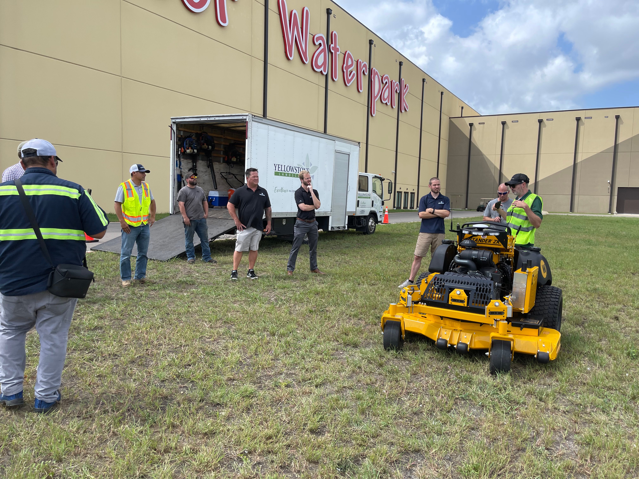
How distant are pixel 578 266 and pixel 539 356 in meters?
6.97

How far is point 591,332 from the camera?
5.09m

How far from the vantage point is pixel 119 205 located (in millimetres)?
6473

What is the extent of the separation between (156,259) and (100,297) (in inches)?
115

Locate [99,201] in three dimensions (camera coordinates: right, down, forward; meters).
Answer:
(-8.05, -1.40, 15.89)

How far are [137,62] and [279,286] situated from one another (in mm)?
13412

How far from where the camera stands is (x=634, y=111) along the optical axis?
3897 centimetres

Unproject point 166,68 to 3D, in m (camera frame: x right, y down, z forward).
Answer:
(-6.08, -6.80, 17.27)

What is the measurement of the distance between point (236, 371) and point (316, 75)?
24.3 meters

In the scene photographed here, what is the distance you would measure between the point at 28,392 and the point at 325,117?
25109mm

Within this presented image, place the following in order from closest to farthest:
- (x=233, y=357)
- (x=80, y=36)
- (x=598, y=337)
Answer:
(x=233, y=357) < (x=598, y=337) < (x=80, y=36)

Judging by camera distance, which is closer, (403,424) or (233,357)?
(403,424)

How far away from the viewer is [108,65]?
50.6ft

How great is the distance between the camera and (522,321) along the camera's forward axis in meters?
3.97

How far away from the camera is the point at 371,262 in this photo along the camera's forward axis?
9719 mm

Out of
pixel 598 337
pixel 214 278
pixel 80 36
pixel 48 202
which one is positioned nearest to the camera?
pixel 48 202

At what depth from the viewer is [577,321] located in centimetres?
552

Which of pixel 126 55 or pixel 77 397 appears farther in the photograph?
pixel 126 55

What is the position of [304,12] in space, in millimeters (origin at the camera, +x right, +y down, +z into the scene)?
(-824, -12501, 23875)

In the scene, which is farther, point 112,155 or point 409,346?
point 112,155

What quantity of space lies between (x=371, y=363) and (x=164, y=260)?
19.6 ft

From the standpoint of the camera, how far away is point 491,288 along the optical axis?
3.94 meters

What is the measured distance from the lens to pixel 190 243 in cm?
885
